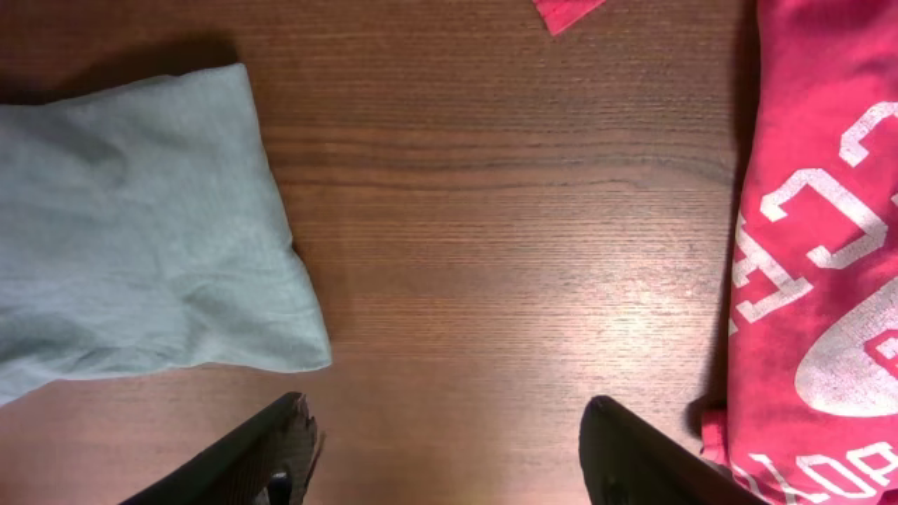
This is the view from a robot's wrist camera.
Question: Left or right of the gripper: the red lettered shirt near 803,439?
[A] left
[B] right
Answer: B

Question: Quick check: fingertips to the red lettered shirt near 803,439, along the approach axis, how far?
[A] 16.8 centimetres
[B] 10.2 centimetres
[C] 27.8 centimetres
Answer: B

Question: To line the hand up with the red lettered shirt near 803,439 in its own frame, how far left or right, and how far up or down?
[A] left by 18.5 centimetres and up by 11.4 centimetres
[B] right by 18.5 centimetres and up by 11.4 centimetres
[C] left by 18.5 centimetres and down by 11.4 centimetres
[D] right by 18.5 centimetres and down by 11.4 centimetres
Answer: D

